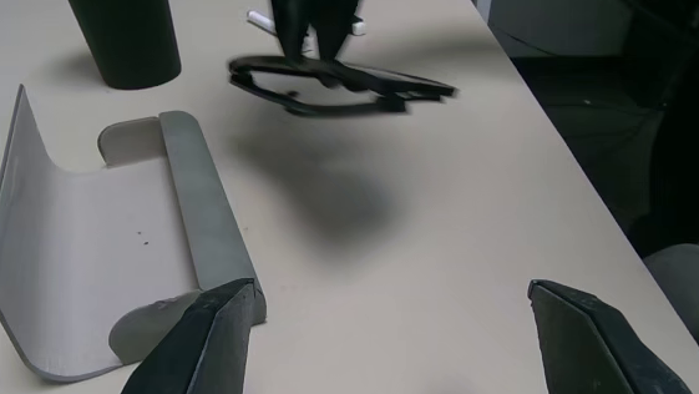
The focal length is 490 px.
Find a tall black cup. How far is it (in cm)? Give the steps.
Pixel: (122, 23)
Edges: (83, 31), (169, 14)
Size in the image = sqrt((169 - 83)^2 + (31 - 14)^2) = 88 px
Actual size: about 6.1 cm
Depth = focal length * actual size / size in the image = 490 * 6.1 / 88 = 34.0 cm
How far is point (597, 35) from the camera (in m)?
2.136
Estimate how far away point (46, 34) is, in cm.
46.8
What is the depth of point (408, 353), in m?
0.184
